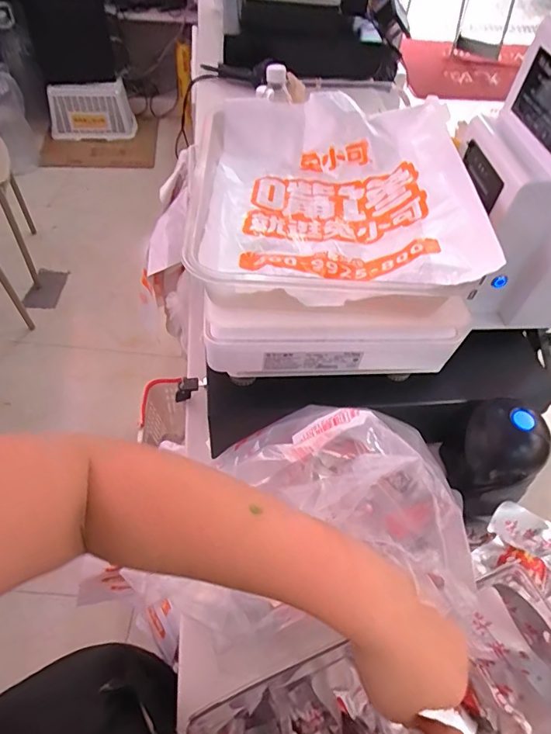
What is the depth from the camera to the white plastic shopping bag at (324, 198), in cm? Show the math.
Opposite edges: (183, 250), (502, 250)
True size parallel to the image plane ≈ 34.5 cm
Apparent size = 502 − 183 = 319 px
Focal length ≈ 460 px
Distance = focal length × true size ÷ apparent size = 460 × 34.5 ÷ 319 = 49.7 cm
